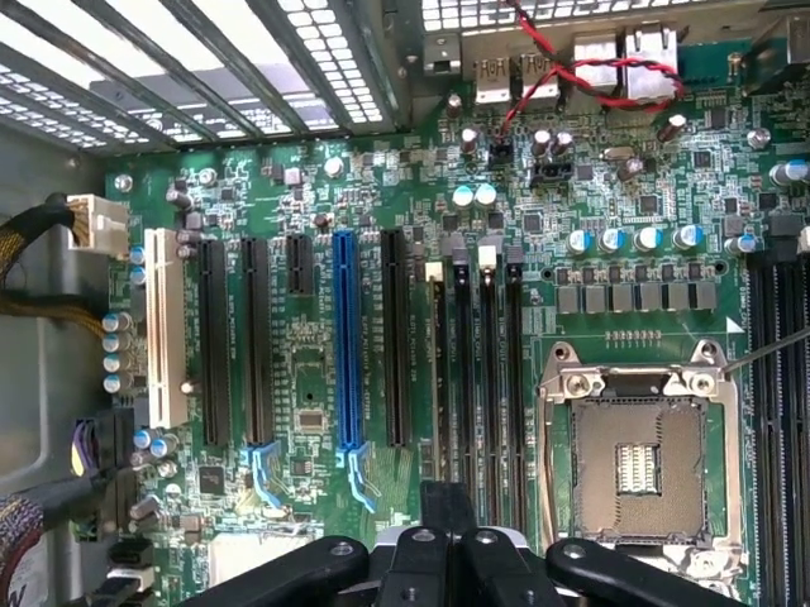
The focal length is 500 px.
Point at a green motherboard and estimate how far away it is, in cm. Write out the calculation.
Pixel: (246, 492)
Edge pixels: (185, 324), (747, 323)
Apparent size = sqrt((747 - 185)**2 + (324 - 323)**2) = 562 px
Actual size ~ 23.6 cm
Distance = focal length * actual size / apparent size = 500 * 23.6 / 562 = 21.0 cm
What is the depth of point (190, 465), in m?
0.226
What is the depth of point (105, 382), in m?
0.220
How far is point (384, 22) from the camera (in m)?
0.154
